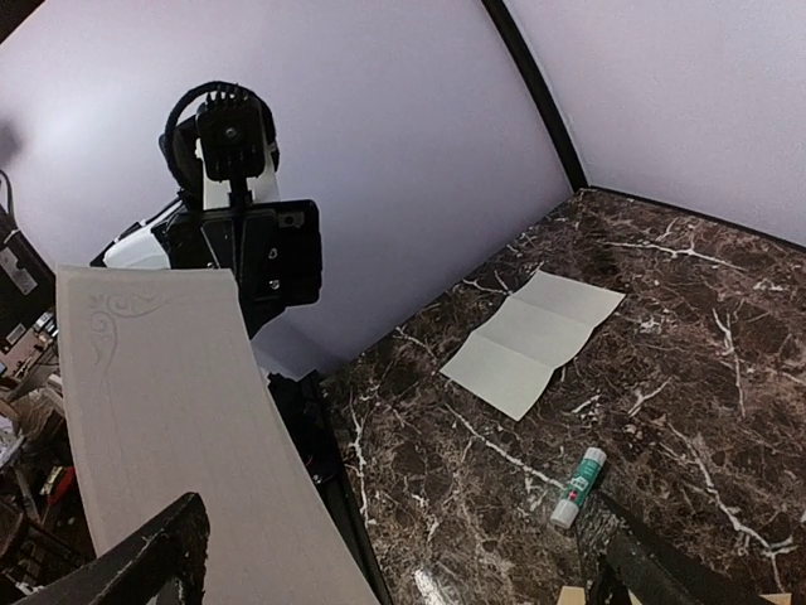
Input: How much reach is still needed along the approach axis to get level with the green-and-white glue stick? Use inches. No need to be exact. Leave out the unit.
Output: 8
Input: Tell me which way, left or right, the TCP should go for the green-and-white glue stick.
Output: right
